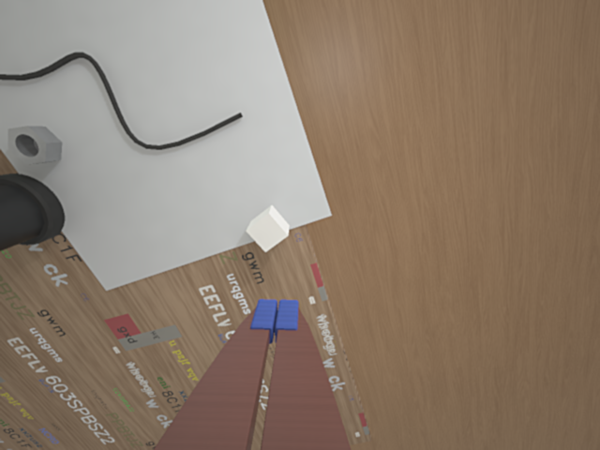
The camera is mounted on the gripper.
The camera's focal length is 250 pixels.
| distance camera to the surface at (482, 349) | 1.294 m. |
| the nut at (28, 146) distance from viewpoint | 0.285 m. |
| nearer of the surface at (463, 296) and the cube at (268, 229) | The cube at (268, 229). |
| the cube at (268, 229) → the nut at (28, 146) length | 0.294 m. |
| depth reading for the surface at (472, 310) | 1.206 m. |
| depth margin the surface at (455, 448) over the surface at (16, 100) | 1.311 m. |
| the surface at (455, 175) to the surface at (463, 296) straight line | 0.600 m. |
